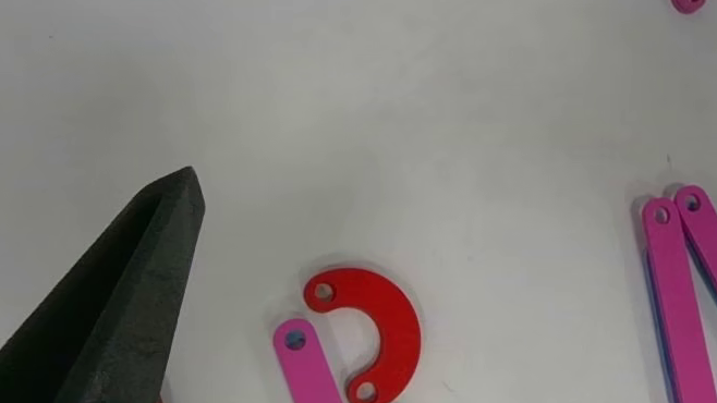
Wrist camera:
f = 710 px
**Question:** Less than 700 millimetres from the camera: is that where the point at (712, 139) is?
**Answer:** yes

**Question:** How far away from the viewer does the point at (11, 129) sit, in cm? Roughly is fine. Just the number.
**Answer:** 34

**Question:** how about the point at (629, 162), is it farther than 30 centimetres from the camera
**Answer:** yes

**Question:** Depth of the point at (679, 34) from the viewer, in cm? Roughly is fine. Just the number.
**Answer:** 39

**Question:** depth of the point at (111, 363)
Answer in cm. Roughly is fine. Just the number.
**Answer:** 9

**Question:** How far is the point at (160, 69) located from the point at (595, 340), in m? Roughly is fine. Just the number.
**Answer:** 0.25

